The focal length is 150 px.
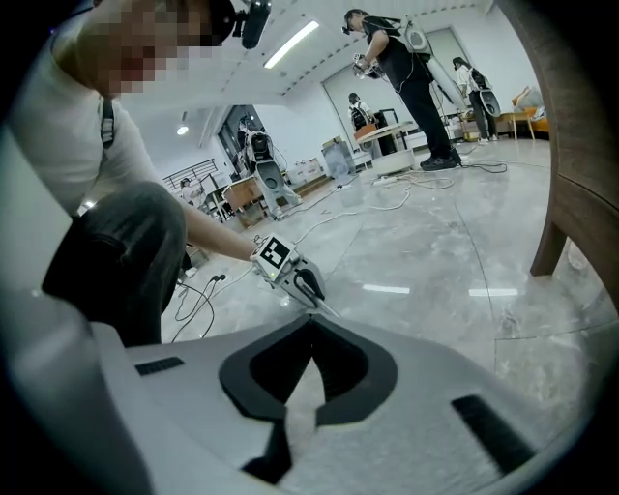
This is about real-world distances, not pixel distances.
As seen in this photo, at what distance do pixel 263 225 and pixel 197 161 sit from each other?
27.594 feet

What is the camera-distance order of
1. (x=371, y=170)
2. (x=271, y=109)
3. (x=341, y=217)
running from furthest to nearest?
(x=271, y=109), (x=371, y=170), (x=341, y=217)

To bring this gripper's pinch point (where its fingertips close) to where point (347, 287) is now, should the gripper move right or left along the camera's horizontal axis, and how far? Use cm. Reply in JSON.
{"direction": "right", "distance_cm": 10.8}

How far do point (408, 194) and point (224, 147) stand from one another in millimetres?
9157

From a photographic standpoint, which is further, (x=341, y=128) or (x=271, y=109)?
(x=271, y=109)

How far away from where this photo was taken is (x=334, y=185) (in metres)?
2.55

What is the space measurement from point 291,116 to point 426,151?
12.635ft

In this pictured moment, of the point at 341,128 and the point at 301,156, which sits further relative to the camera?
the point at 301,156

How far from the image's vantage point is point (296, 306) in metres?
0.41

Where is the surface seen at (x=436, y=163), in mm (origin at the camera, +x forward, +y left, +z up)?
(874, -999, 637)

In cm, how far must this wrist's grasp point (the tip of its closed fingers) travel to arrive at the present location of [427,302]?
29.4

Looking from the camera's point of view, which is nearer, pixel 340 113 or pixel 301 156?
pixel 340 113

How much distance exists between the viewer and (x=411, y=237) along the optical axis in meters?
0.43

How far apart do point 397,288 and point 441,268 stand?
12.4cm

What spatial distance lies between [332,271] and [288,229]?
0.77 metres

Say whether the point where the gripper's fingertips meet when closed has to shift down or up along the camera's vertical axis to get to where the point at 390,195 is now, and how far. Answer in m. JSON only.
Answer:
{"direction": "up", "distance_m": 0.356}

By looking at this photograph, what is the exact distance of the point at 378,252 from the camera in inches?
17.76

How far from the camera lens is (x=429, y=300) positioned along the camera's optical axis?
0.25m

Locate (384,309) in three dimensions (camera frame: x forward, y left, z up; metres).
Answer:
(0.285, -0.159, -0.143)

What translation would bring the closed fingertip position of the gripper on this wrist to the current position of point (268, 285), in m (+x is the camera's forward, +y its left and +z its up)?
(0.474, 0.167, -0.119)

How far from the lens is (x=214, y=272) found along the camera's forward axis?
44.14 inches

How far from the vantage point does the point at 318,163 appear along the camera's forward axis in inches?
160.75

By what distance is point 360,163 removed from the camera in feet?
11.71

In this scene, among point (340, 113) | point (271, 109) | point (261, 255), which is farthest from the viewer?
point (271, 109)

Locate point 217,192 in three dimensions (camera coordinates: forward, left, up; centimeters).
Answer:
(299.9, 217.8, 118.7)

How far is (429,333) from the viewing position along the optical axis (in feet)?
0.65

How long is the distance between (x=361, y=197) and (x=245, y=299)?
1012 mm
